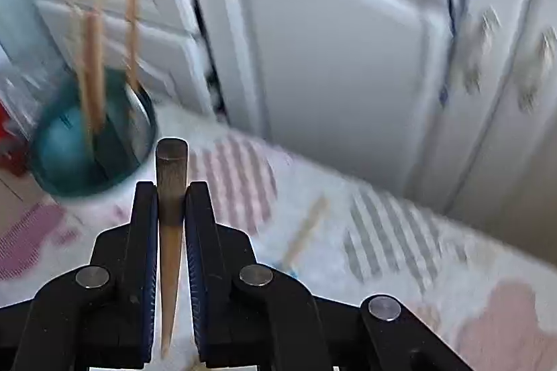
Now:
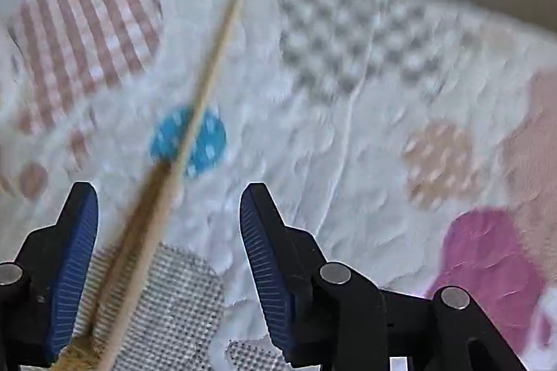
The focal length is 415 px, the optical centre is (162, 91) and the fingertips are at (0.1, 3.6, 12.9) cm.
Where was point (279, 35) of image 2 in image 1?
[345, 231]
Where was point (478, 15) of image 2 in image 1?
[477, 236]
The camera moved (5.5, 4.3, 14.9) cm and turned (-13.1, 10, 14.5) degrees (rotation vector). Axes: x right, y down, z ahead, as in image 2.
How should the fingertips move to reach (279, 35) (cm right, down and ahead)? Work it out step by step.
In image 1: (345, 231)
Lens distortion: too large to triangulate
Depth by eye ≈ 24.1 cm
Right of the camera ≈ 7.0 cm
Down from the camera ≈ -3.3 cm
Offset = (right, down, depth) − fingertips = (7.0, -3.3, 24.1) − (0.1, 3.6, 12.9) = (6.9, -6.9, 11.2) cm
Would closing now pinch that exact spot? no
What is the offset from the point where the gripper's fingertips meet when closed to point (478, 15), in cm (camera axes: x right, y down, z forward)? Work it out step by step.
In image 1: (477, 236)
Lens distortion: too large to triangulate
Depth by eye ≈ 20.4 cm
Right of the camera ≈ 20.2 cm
Down from the camera ≈ -4.8 cm
Offset = (right, down, depth) − fingertips = (20.2, -4.8, 20.4) − (0.1, 3.6, 12.9) = (20.1, -8.4, 7.5) cm
Would closing now pinch that exact spot? no
